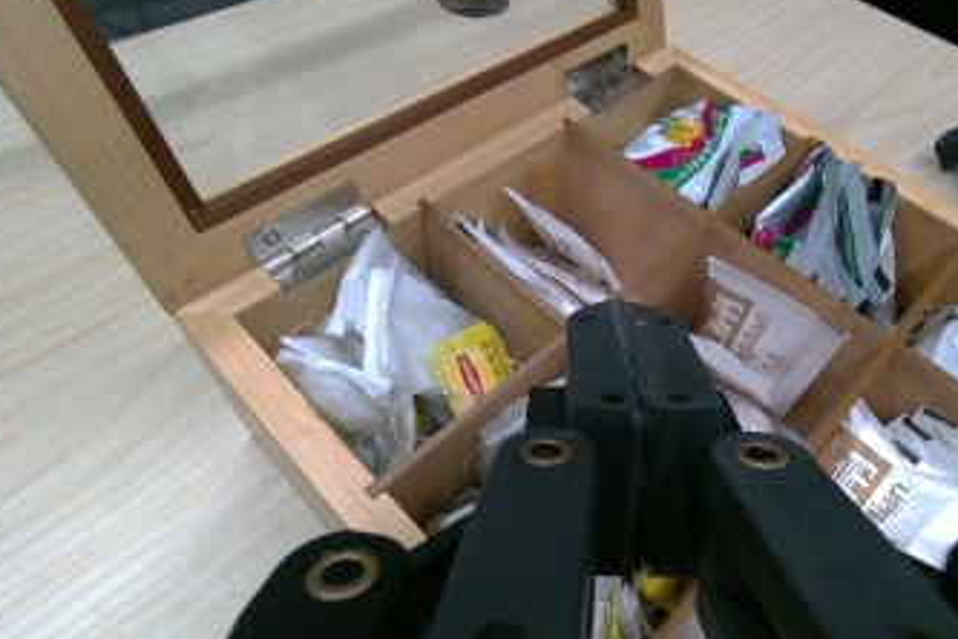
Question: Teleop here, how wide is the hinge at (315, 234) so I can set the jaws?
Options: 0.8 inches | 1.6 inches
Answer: 0.8 inches

